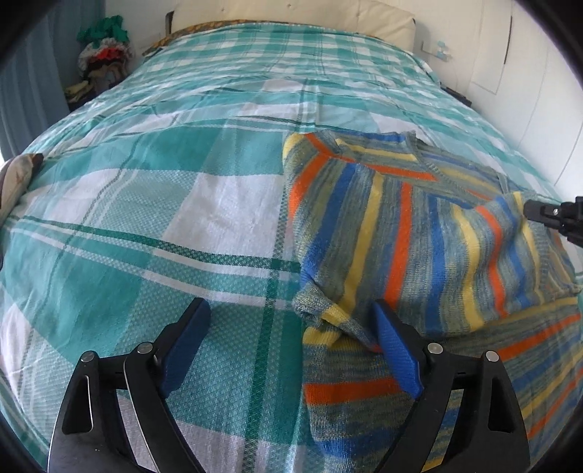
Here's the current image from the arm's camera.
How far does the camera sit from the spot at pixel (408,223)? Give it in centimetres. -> approximately 13.3 centimetres
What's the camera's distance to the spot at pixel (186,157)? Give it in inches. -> approximately 6.9 inches
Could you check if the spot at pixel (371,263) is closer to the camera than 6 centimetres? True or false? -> false
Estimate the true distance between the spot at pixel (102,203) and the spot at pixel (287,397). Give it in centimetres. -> approximately 19.3 centimetres
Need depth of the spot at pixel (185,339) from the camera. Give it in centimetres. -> approximately 7.5 centimetres
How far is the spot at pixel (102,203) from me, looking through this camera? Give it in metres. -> approximately 0.138 metres
